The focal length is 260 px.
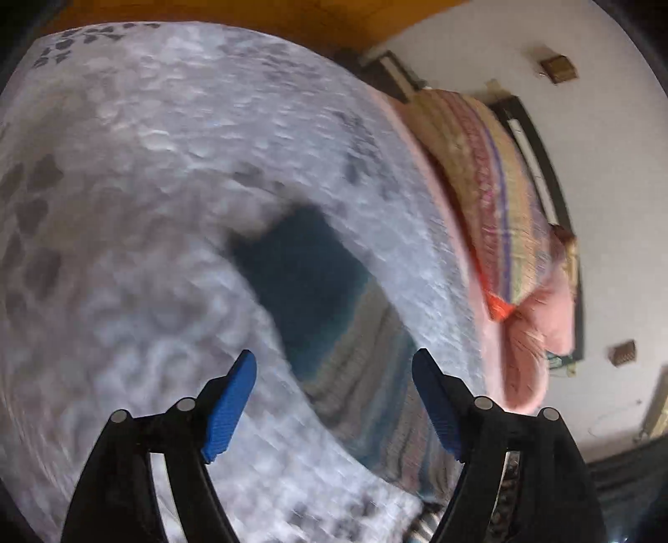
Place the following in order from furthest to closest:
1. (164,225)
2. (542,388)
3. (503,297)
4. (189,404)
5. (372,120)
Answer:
1. (542,388)
2. (503,297)
3. (372,120)
4. (164,225)
5. (189,404)

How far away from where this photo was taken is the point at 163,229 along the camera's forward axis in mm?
126

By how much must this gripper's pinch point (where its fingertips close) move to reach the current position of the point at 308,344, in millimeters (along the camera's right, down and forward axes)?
(-20, 12, 59)

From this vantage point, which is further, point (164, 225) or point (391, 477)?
point (391, 477)

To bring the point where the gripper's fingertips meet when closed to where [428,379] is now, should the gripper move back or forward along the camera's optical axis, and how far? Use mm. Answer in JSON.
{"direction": "back", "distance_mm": 39}

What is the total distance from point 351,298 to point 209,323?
13.3cm

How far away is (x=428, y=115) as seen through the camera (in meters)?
0.544

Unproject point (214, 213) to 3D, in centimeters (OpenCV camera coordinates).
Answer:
(-8.1, -4.7, 15.5)

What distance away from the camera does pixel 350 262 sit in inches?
9.83

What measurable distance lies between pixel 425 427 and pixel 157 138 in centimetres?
41.9

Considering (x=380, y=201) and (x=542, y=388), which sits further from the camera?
(x=542, y=388)

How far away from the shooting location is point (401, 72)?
1.141 m

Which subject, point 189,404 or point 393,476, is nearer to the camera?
point 189,404

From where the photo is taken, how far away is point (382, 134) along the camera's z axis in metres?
0.410

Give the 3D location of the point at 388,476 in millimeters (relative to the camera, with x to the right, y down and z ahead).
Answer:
(59, 215, 220)

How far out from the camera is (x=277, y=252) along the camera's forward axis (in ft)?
0.613

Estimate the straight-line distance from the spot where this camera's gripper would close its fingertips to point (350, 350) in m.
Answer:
0.094

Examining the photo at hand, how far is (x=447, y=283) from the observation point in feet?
1.472

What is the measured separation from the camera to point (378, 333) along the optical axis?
25.6 centimetres

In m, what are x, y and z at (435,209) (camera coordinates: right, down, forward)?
(0.216, -0.158, 0.504)

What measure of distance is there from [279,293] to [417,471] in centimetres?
29.7

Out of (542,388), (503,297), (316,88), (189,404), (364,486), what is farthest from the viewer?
(542,388)

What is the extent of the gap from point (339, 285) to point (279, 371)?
9.5 cm

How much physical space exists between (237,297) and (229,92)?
199 millimetres

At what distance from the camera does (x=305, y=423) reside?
170mm

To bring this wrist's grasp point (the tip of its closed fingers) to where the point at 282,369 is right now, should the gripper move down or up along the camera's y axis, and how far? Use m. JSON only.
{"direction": "down", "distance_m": 0.025}

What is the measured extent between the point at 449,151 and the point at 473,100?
0.835ft
